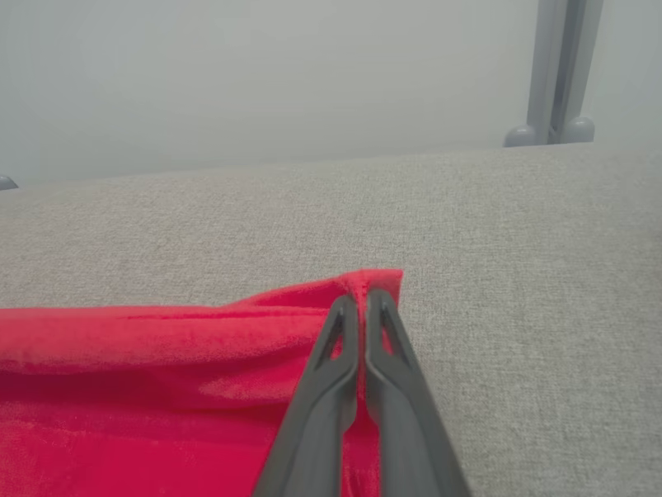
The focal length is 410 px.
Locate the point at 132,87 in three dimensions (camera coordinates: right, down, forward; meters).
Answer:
(-0.294, -0.237, 0.631)

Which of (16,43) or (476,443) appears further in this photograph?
(16,43)

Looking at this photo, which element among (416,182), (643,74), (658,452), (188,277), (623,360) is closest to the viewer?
(658,452)

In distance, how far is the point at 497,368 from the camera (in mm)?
157

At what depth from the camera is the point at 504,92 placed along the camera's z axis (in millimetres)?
522

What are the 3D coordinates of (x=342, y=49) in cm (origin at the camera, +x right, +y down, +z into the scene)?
(1.5, -25.3, 53.0)

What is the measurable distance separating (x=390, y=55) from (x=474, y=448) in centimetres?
49.8

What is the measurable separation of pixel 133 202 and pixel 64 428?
0.205 metres

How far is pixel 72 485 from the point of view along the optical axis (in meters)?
0.158

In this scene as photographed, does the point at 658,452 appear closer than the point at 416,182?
Yes

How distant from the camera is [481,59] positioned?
0.503 meters

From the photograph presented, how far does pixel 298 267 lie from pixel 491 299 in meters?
0.103

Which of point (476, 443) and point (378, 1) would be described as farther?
point (378, 1)

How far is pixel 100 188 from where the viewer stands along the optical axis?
384 mm

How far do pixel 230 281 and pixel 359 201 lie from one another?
9.9cm

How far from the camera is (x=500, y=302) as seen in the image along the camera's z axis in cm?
18.2

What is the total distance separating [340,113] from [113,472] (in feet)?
1.712

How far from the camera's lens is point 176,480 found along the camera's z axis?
0.491ft

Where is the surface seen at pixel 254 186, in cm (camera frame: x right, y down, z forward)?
(-5.9, -4.7, 32.1)

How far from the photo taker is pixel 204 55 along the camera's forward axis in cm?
57.5

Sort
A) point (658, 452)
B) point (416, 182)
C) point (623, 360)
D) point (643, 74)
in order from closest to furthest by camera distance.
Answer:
1. point (658, 452)
2. point (623, 360)
3. point (416, 182)
4. point (643, 74)

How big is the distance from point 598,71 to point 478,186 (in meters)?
0.367

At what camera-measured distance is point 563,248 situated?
20.1 centimetres
